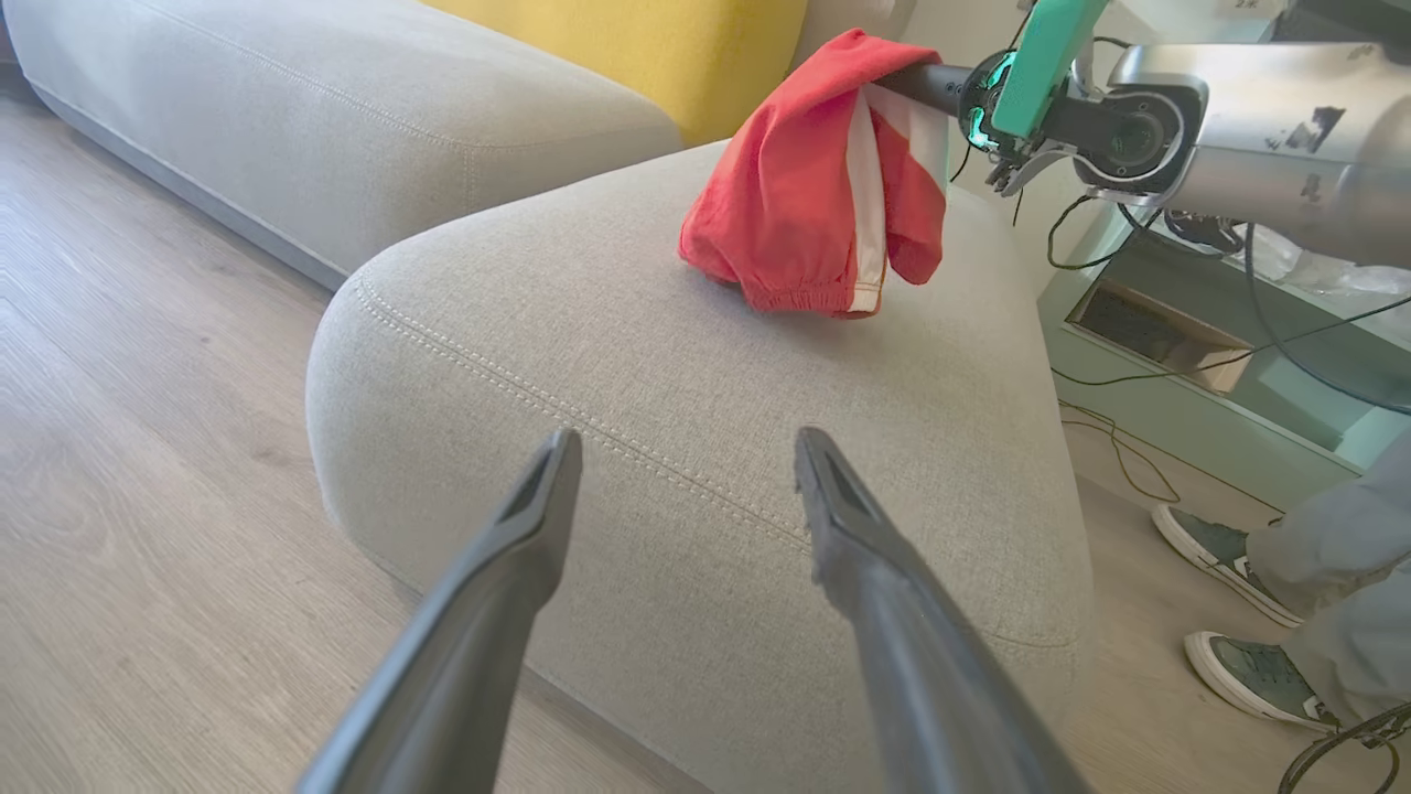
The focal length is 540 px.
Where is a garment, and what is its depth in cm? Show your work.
Location: (820, 205)
Opposite edges: (771, 310), (924, 49)
Size in the image = sqrt((924 - 771)^2 + (310 - 49)^2) = 303 px
True size ≈ 17.1 cm
Depth = focal length * true size / size in the image = 540 * 17.1 / 303 = 30.5 cm
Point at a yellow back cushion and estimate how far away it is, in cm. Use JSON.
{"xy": [698, 53], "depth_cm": 94.7}
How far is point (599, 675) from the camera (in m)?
0.348
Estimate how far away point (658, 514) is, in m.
0.287
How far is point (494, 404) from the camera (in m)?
0.312
